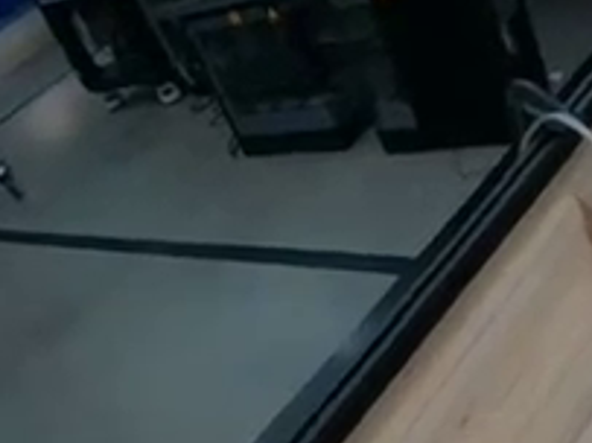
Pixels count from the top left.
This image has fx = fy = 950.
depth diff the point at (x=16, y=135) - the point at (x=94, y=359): 2.2 m
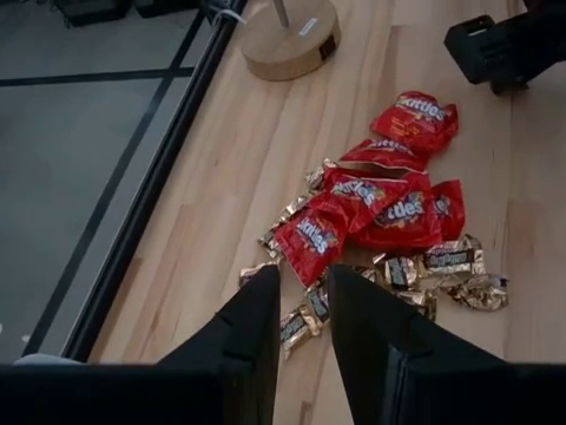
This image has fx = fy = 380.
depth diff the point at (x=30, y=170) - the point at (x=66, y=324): 0.6 m
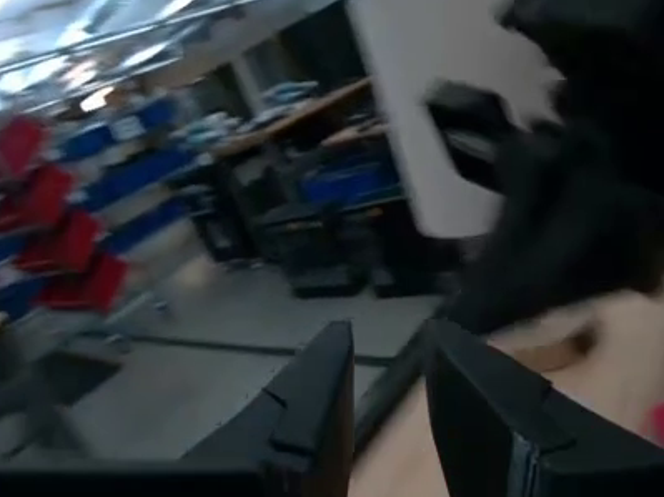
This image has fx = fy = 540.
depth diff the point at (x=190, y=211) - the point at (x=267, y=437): 4.4 m
